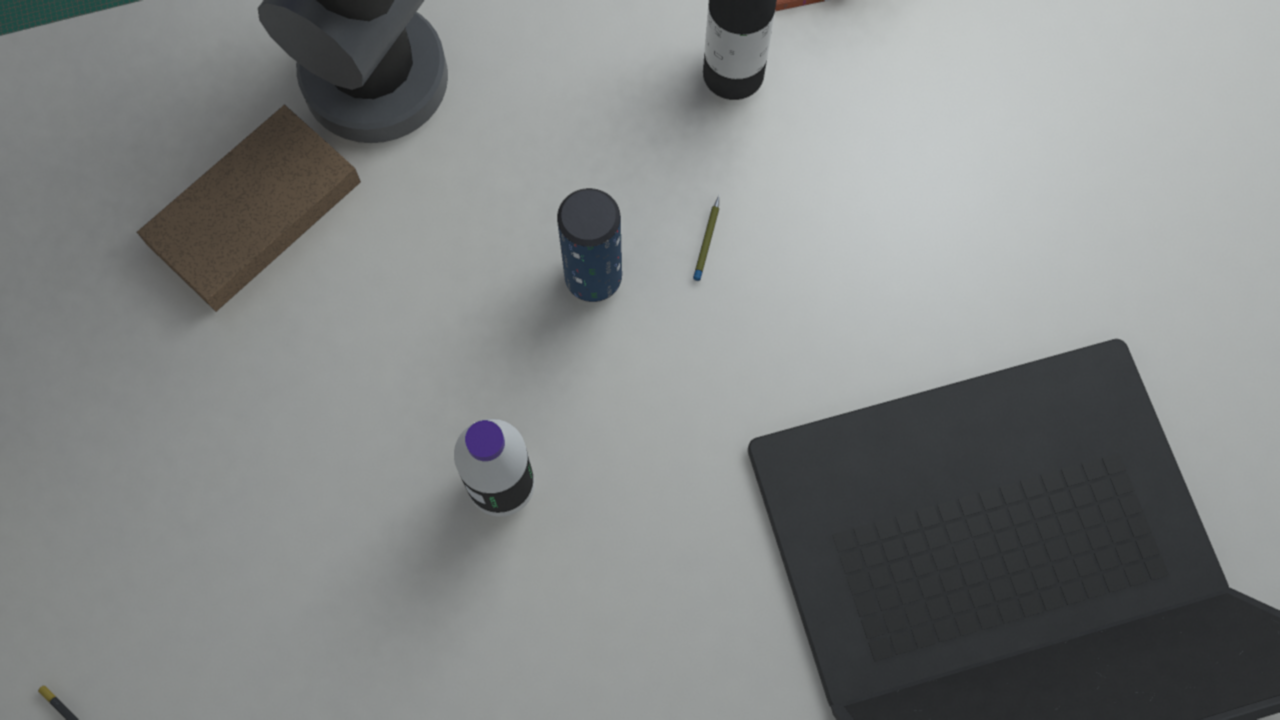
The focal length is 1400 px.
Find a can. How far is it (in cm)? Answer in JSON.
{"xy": [590, 244], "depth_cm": 115.6}
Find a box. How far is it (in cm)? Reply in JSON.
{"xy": [249, 207], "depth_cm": 127.7}
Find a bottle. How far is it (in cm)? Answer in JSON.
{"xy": [494, 467], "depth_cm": 110.5}
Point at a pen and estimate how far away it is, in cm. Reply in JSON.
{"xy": [706, 240], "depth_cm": 129.2}
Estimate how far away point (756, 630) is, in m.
1.18
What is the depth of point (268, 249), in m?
1.27
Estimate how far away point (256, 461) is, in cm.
123.0
